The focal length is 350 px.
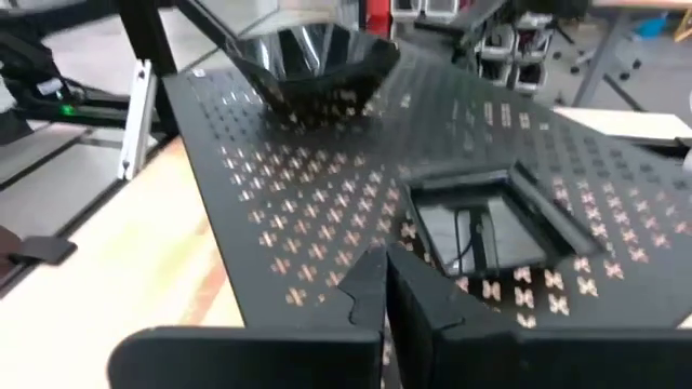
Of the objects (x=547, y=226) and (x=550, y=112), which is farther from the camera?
(x=550, y=112)

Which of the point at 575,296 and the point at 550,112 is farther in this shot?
the point at 550,112

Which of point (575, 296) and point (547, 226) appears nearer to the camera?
point (575, 296)

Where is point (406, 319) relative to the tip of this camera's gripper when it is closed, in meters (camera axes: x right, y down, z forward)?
(0.003, 0.010, -0.030)

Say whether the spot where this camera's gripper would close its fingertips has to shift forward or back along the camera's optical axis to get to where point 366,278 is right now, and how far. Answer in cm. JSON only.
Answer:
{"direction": "back", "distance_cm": 3.1}

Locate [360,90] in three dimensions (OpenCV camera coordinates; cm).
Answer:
(0.8, -6.7, 21.8)

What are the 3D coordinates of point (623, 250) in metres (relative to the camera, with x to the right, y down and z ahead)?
(0.108, 0.021, 0.135)

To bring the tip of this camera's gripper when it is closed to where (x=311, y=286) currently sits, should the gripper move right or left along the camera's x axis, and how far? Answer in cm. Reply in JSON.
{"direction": "left", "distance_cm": 2.3}

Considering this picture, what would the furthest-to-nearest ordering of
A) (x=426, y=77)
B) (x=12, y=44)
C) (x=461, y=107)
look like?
(x=12, y=44), (x=426, y=77), (x=461, y=107)

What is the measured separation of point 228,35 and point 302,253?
0.37 meters

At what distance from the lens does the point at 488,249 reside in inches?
5.44

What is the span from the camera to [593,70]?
1962 millimetres

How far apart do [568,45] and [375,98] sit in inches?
141.31

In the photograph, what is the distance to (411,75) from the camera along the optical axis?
0.922 ft

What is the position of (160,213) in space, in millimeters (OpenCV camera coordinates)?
(-203, 19, 376)

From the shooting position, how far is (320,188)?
174mm

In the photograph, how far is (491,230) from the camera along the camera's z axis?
0.478ft

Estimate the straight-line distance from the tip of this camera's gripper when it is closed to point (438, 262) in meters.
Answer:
0.04

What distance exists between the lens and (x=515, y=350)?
3.7 cm

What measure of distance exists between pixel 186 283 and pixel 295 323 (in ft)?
0.76

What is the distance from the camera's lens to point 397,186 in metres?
0.17

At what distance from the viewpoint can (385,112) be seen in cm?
23.3

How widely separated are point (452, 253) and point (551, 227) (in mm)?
45

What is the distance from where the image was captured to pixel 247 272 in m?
0.13

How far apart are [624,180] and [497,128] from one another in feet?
0.23

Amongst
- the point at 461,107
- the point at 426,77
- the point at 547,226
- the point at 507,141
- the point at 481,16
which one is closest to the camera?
the point at 547,226

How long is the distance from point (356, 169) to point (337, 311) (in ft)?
0.42
